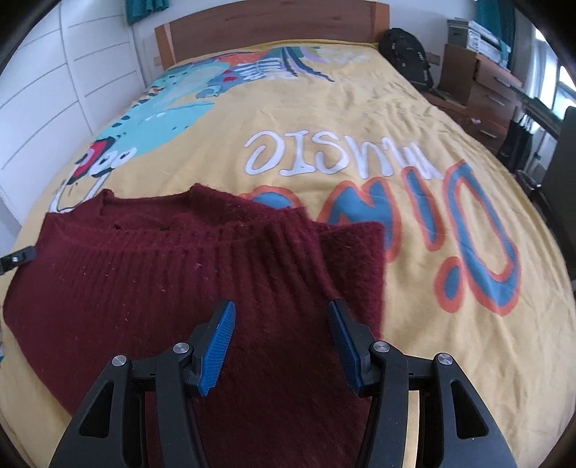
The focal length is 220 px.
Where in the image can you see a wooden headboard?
(270, 32)

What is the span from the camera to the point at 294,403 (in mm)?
100

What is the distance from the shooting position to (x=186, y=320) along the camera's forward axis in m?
0.130

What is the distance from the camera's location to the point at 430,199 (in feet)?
0.664

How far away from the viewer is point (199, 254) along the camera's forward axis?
0.160 metres

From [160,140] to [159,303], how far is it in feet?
1.193

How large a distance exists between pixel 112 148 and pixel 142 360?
57.3 cm

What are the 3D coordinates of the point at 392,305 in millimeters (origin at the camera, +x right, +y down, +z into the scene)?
(80, 44, 144)

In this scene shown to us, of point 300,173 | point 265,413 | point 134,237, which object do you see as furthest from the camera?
point 300,173

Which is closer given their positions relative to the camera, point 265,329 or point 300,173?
point 265,329

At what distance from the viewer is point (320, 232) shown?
157 mm

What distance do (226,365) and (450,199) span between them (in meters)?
0.278

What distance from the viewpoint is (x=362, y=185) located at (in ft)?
0.721

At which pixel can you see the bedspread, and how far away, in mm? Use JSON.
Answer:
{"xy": [360, 108], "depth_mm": 390}

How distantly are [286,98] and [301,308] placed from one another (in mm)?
477

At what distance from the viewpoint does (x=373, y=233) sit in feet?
0.475

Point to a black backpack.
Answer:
[407, 54]

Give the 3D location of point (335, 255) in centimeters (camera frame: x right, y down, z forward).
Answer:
(3.4, 0.6, 14.2)

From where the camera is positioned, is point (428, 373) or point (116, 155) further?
point (116, 155)

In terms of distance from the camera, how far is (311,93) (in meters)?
0.453
